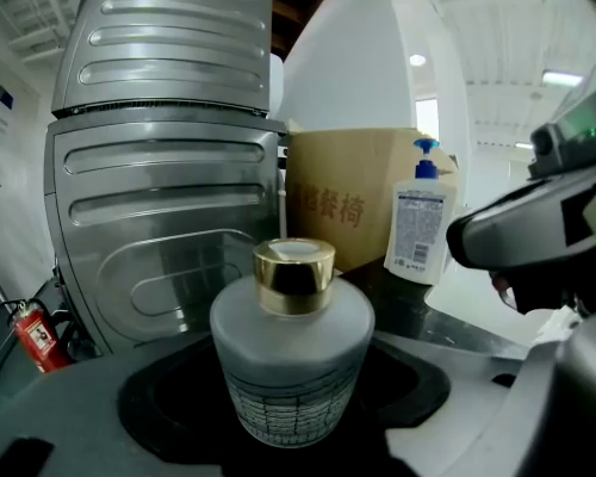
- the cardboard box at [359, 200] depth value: 486 mm.
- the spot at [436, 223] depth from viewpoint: 203 mm.
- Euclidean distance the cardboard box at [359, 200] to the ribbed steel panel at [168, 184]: 458 mm.
